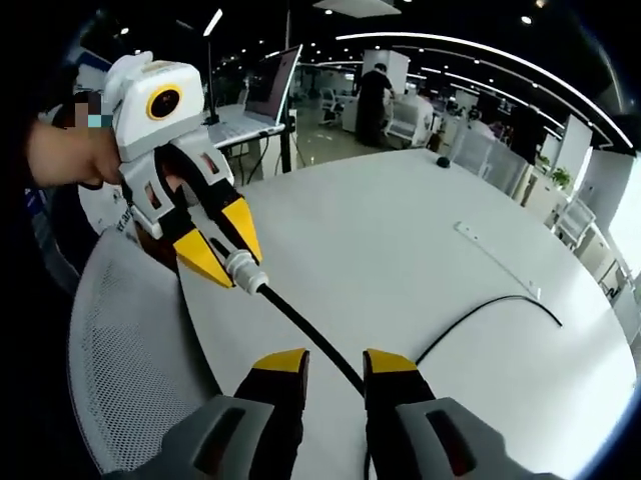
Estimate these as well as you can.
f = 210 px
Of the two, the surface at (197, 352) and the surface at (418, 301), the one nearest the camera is the surface at (197, 352).
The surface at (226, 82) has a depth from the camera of 117.2 in.
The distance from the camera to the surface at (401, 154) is 33.0 in.
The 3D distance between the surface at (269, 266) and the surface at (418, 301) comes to 9.8 in.
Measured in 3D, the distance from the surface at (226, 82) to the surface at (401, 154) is 173.7 in.
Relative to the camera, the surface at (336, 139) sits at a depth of 127.9 in.
